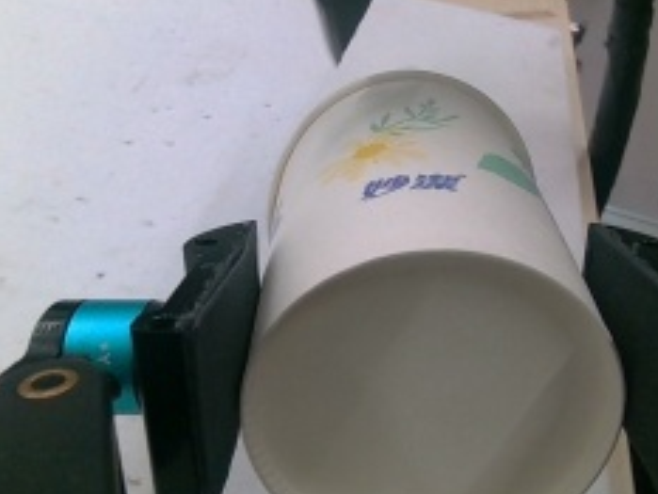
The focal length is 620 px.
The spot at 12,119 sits 0.303m from the camera.
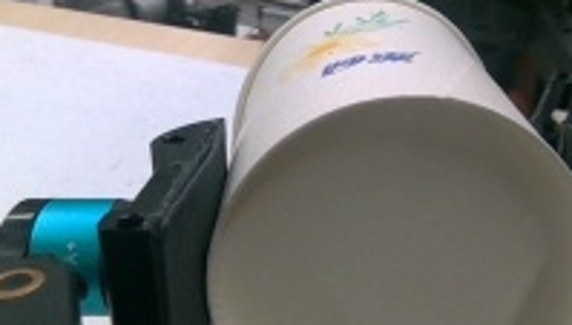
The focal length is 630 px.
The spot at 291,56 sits 0.115m from the camera.
